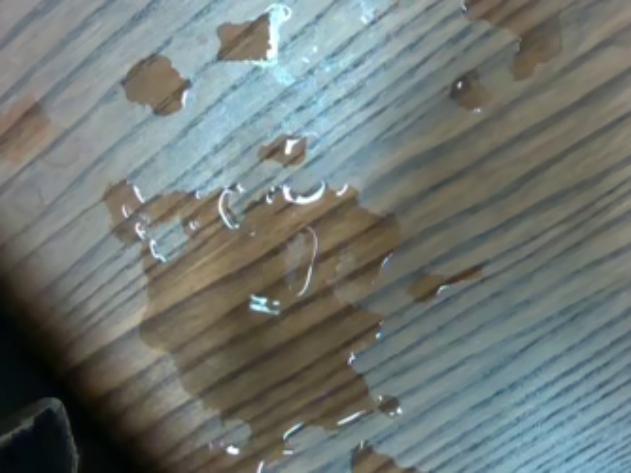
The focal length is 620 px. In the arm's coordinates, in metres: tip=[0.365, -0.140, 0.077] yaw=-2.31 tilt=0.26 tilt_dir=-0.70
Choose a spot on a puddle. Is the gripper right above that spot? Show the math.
Puddle: pixel (274, 307)
Spot straight below the gripper: (367, 280)
Error right in the picture ≈ -0.027 m
Error up in the picture ≈ -0.009 m
Picture right, in the arm's axes = (cos(yaw), sin(yaw)) = (cos(-2.31), sin(-2.31)) = (-0.674, -0.739)
Picture up, in the arm's axes = (-sin(yaw), cos(yaw)) = (0.739, -0.674)
Move = error right · picture right + error up · picture up = -0.027 · (-0.674, -0.739) + (-0.009) · (0.739, -0.674) = (0.012, 0.026) m
Goal = tip + move = (0.365, -0.140) + (0.012, 0.026) = (0.377, -0.114) m
Distance to move = √(0.012² + 0.026²) = 0.029 m
Lined up (within 0.02 m)? 0.029 ≥ 0.02, so no
